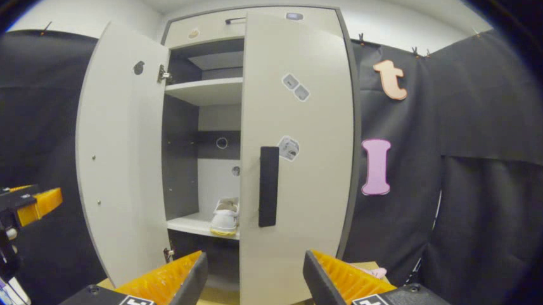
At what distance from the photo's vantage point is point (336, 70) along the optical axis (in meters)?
0.421

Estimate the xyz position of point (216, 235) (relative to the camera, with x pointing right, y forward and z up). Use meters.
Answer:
(-0.146, 0.489, -0.251)

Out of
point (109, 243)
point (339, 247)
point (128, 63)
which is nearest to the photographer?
point (109, 243)

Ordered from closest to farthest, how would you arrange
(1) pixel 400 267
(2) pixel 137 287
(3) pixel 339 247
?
1. (2) pixel 137 287
2. (3) pixel 339 247
3. (1) pixel 400 267

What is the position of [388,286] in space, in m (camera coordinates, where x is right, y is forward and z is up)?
(0.069, 0.074, -0.080)

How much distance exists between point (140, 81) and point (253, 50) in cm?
28.1

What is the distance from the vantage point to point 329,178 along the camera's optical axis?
423 millimetres

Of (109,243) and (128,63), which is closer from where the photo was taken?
(109,243)

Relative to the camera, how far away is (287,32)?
15.89 inches

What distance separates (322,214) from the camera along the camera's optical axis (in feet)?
1.381

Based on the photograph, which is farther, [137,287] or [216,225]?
[216,225]

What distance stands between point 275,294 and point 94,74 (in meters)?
0.704

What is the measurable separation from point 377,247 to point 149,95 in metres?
1.269

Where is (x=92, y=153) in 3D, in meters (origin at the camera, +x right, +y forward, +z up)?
(-0.329, 0.269, 0.012)

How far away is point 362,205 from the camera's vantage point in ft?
3.045

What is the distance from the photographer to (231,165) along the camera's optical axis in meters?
0.763

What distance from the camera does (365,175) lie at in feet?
3.078

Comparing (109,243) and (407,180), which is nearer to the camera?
(109,243)

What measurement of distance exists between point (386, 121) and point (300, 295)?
977 millimetres

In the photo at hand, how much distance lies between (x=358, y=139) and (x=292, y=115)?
165 mm

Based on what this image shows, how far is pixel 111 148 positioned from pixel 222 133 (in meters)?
0.472

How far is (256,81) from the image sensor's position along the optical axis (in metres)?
0.393

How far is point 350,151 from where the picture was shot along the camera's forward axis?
429 mm
